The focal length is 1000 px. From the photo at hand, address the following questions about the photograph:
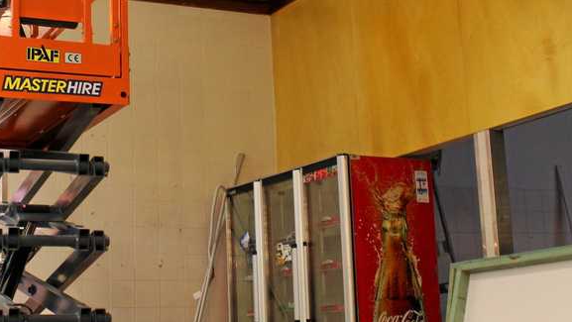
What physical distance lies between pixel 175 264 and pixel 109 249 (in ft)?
1.91

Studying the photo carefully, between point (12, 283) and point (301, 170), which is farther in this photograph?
point (301, 170)

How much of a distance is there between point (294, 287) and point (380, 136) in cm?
134

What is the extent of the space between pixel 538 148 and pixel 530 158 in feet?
0.29

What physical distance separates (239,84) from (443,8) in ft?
8.20

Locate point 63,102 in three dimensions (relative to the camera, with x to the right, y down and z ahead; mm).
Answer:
(-1103, -288, 4878)

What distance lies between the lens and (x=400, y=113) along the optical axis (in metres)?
7.53

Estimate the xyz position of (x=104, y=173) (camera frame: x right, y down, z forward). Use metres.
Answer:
(-0.96, 0.07, 5.24)

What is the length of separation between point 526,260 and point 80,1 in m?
2.54

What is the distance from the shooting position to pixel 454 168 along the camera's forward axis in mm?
7845

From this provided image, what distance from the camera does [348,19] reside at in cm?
818

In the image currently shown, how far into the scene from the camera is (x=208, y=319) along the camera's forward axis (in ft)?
28.0

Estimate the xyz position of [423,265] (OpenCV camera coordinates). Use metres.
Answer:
(0.95, 0.72, 7.19)

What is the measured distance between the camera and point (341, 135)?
822 cm

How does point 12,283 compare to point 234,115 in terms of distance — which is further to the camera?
point 234,115

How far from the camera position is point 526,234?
721cm

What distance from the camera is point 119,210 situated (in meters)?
8.37

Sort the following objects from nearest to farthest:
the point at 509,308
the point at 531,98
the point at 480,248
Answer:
the point at 509,308
the point at 531,98
the point at 480,248

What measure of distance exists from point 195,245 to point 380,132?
197cm

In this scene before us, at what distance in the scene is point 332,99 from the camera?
834 cm

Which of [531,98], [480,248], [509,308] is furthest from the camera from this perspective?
[480,248]

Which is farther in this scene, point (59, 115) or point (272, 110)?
point (272, 110)

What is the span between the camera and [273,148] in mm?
9114
